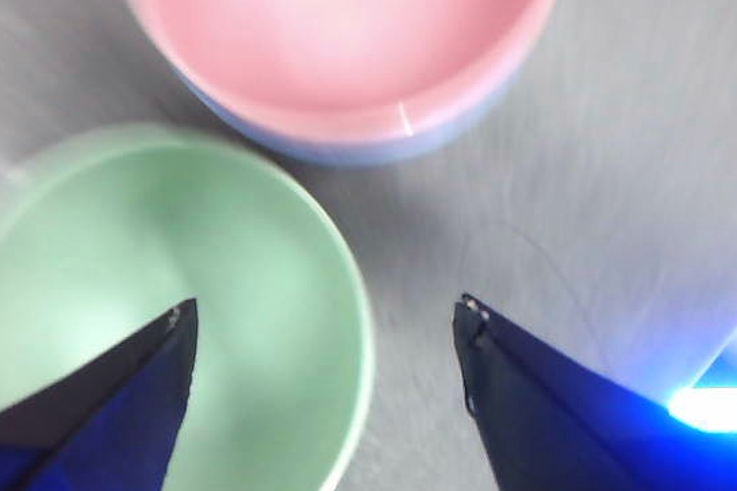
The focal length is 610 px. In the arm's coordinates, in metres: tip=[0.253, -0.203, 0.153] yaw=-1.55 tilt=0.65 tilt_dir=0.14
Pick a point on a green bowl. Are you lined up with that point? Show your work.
Green bowl: at (126, 222)
Spot straight below the gripper: (349, 338)
Offset right in the image: about -0.096 m
Offset up in the image: about 0.050 m
Image right, in the arm's axes = (cos(yaw), sin(yaw)) = (cos(-1.55), sin(-1.55)) = (0.021, -1.000)
Image up, in the arm's axes = (-sin(yaw), cos(yaw)) = (1.000, 0.021)
Move = offset right * image right + offset up * image up = -0.096 * (0.021, -1.000) + 0.050 * (1.000, 0.021) = (0.048, 0.097) m
Goal = tip + move = (0.253, -0.203) + (0.048, 0.097) = (0.301, -0.106) m
Length of the move = sqrt(0.048^2 + 0.097^2) = 0.108 m
Lined up (within 0.02 m)? 0.108 >= 0.02, so no
